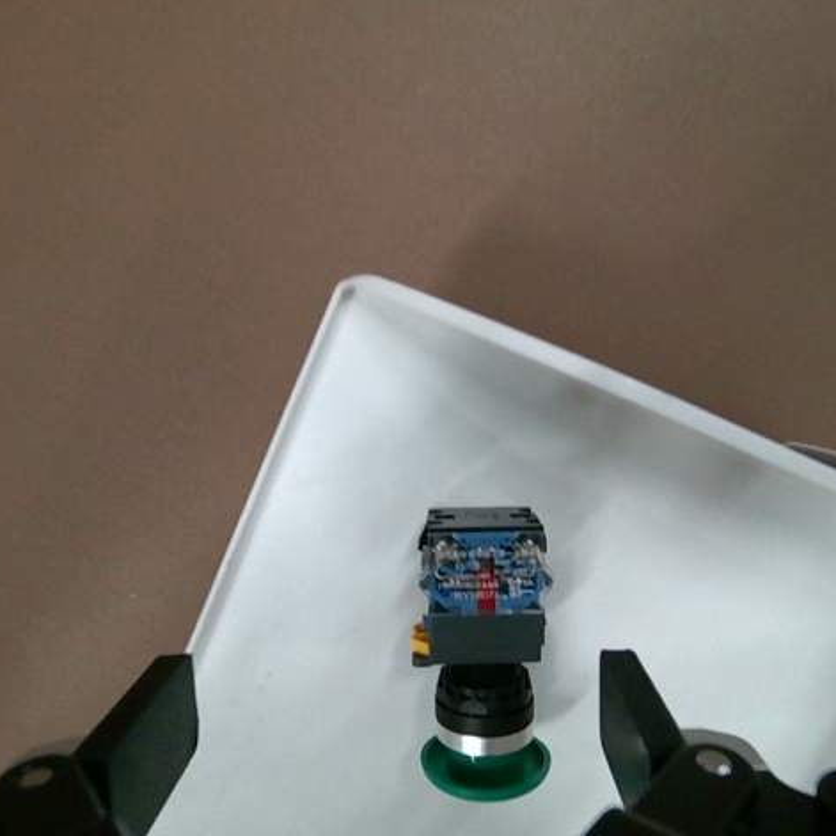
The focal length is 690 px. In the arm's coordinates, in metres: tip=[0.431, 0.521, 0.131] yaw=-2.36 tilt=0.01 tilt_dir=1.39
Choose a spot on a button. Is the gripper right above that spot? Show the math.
Button: at (483, 650)
Going straight down, the gripper lands at: (411, 562)
Offset right in the picture ≈ 0.022 m
Offset up in the picture ≈ -0.015 m
Picture right, in the arm's axes = (cos(yaw), sin(yaw)) = (cos(-2.36), sin(-2.36)) = (-0.710, -0.704)
Picture up, in the arm's axes = (-sin(yaw), cos(yaw)) = (0.704, -0.710)
Move = offset right × picture right + offset up × picture up = 0.022 × (-0.710, -0.704) + (-0.015) × (0.704, -0.710) = (-0.026, -0.005) m
Target = tip + move = (0.431, 0.521) + (-0.026, -0.005) = (0.405, 0.516) m
Distance to move = √((-0.026)² + (-0.005)²) = 0.026 m
Lined up (within 0.02 m)? 0.026 ≥ 0.02, so no
